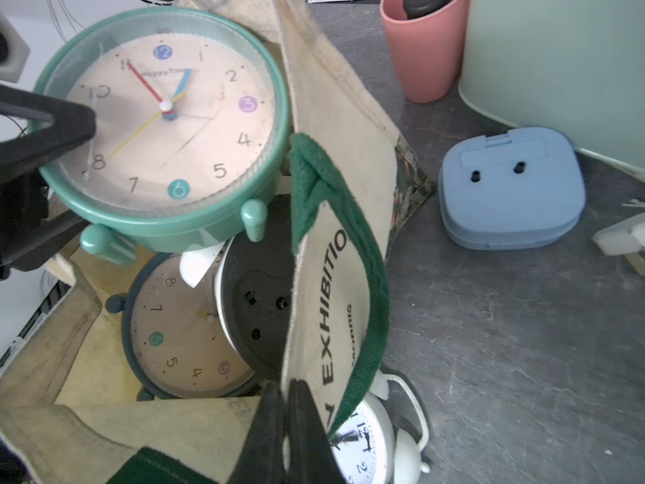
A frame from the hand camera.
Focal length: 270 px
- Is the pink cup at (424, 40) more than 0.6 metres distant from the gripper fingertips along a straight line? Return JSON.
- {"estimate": false}
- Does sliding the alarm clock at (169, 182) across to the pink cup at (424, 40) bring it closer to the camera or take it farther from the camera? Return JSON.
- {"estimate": "farther"}
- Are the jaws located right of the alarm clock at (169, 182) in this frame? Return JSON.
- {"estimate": true}
